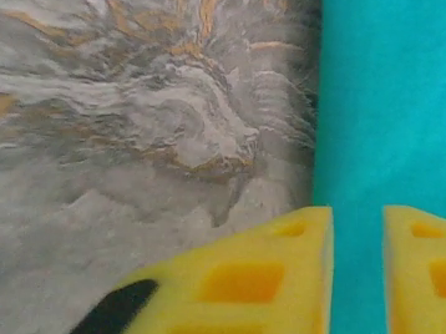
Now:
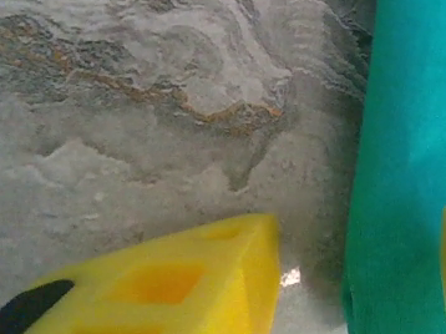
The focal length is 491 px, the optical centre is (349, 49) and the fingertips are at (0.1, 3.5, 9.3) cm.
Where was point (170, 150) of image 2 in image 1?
[165, 195]
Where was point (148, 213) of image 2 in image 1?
[149, 247]
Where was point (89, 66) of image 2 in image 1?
[103, 133]
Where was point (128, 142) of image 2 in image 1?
[133, 191]
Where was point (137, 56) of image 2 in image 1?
[139, 124]
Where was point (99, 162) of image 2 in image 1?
[110, 207]
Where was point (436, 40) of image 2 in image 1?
[366, 99]
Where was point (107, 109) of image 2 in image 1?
[116, 165]
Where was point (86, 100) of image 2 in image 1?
[101, 159]
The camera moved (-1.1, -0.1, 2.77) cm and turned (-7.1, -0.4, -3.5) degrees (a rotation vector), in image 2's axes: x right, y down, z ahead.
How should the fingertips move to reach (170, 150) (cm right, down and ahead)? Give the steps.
In image 1: (165, 195)
Lens distortion: small
Without the rotation = (165, 195) rotated by (7.1, 0.4, 3.5) degrees = (167, 120)
Parallax in y = 120 - 150 = -30 px
Pixels from centre = 120 - 49 = 71 px
Depth = (focal length * move down - pixels from centre * move ahead) / parallax = (491 * (-0.1) - 71 * 2.77) / (-30) = (-49.1 - 196.67) / (-30) = -245.77 / (-30) = 8.2 cm
Right of the camera = (x - centre x) * depth / focal length = (170 - 349) * 8.2 / 491 = -3.0 cm
Down from the camera = (y - centre y) * depth / focal length = (150 - 49) * 8.2 / 491 = 1.7 cm
From the fingertips = (right, down, depth) - fingertips = (-3.0, 1.7, 8.2) - (0.1, 3.5, 9.3) = (-3.1, -1.8, -1.1) cm
Between the fingers? no
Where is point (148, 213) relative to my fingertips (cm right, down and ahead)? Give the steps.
In image 1: (149, 247)
Lens distortion: small
Without the rotation = (149, 247) rotated by (7.1, 0.4, 3.5) degrees = (151, 167)
Parallax in y = 167 - 213 = -46 px
Pixels from centre = 167 - 49 = 118 px
Depth = (focal length * move down - pixels from centre * move ahead) / parallax = (491 * (-0.1) - 118 * 2.77) / (-46) = (-49.1 - 326.86) / (-46) = -375.96 / (-46) = 8.2 cm
Right of the camera = (x - centre x) * depth / focal length = (148 - 349) * 8.2 / 491 = -3.4 cm
Down from the camera = (y - centre y) * depth / focal length = (213 - 49) * 8.2 / 491 = 2.7 cm
From the fingertips = (right, down, depth) - fingertips = (-3.4, 2.7, 8.2) - (0.1, 3.5, 9.3) = (-3.5, -0.8, -1.1) cm
Between the fingers? maybe
